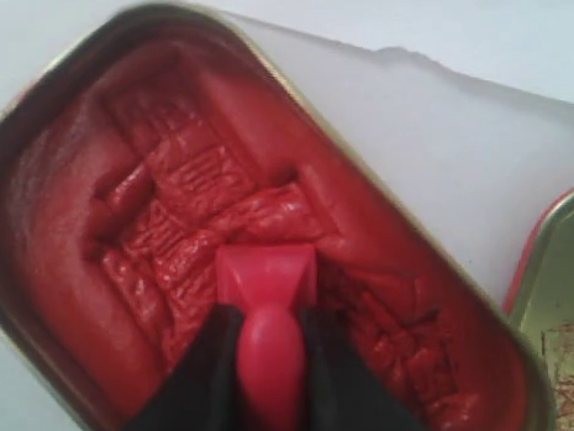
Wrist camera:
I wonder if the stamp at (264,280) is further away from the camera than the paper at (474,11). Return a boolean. false
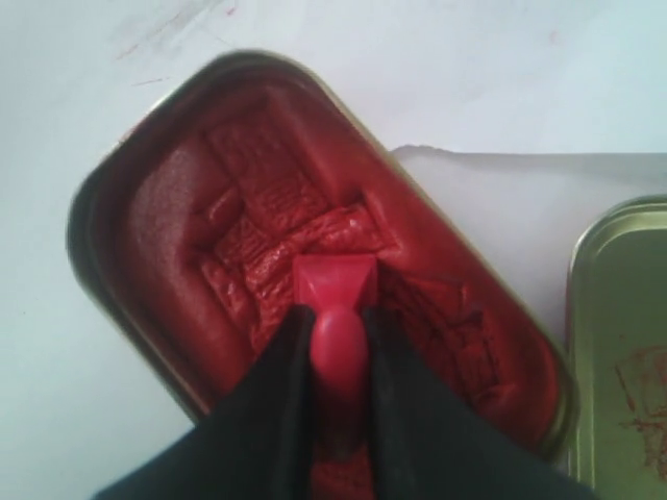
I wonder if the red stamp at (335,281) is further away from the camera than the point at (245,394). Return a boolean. true
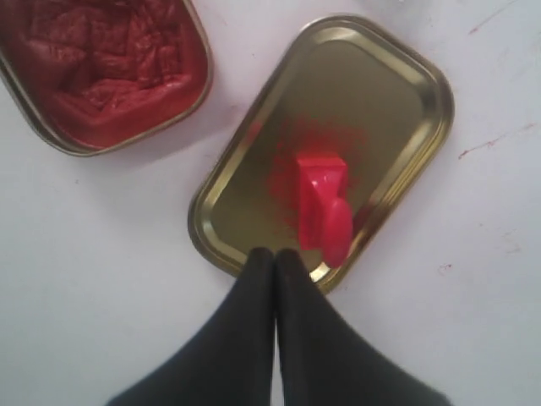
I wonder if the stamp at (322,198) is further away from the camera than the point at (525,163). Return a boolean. false
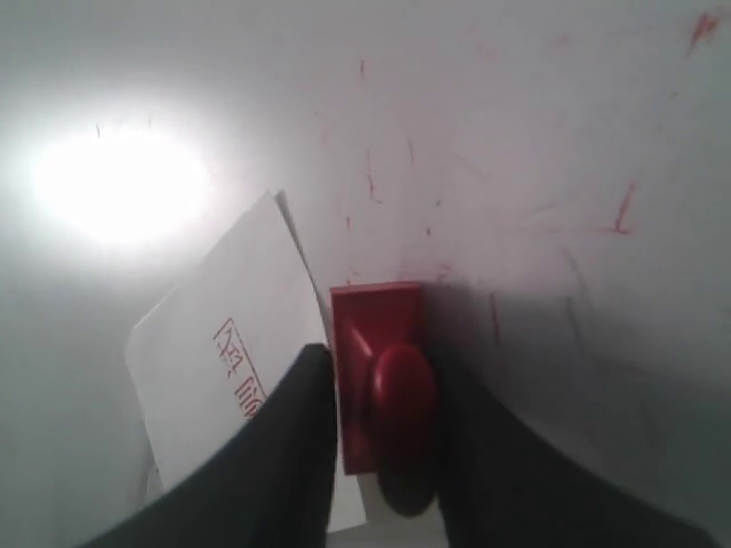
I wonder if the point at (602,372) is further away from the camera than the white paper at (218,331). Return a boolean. false
